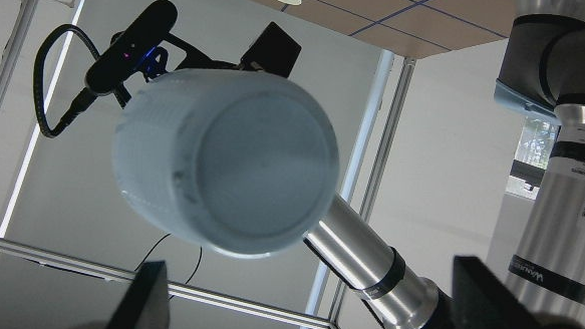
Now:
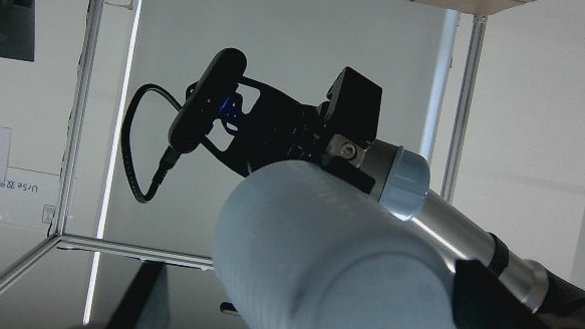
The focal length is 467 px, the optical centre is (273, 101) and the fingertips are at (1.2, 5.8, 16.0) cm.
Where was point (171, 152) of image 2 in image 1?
[86, 93]
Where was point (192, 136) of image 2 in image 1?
[109, 79]
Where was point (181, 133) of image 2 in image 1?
[98, 74]
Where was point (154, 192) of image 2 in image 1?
[61, 129]
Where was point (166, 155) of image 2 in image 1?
[79, 97]
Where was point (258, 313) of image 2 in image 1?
[144, 178]
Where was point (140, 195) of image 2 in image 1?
[48, 129]
